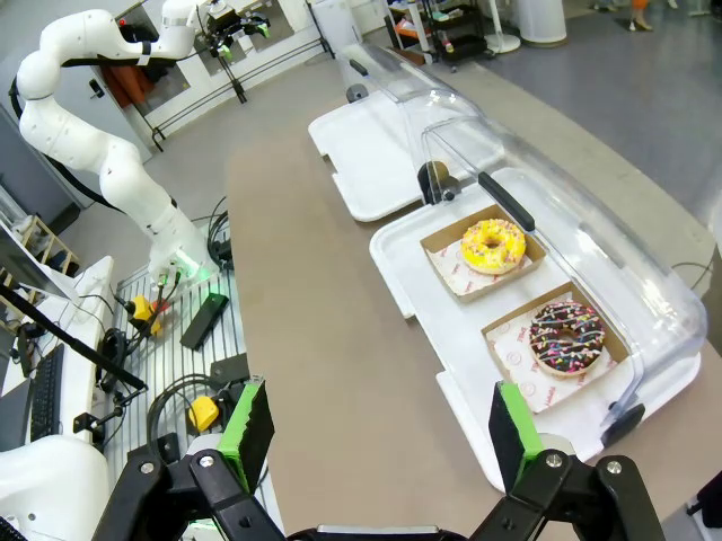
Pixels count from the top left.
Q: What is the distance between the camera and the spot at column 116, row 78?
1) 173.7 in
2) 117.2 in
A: 2) 117.2 in
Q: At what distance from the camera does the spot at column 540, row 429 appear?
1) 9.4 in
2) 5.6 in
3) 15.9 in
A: 3) 15.9 in
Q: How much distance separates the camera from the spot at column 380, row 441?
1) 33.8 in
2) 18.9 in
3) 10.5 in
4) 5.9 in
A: 2) 18.9 in
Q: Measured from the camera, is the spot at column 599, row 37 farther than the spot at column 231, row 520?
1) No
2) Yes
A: 2) Yes
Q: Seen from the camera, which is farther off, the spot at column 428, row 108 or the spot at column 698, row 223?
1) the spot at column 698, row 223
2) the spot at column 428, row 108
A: 1) the spot at column 698, row 223
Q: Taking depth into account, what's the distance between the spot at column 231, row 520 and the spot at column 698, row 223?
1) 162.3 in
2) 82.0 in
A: 2) 82.0 in
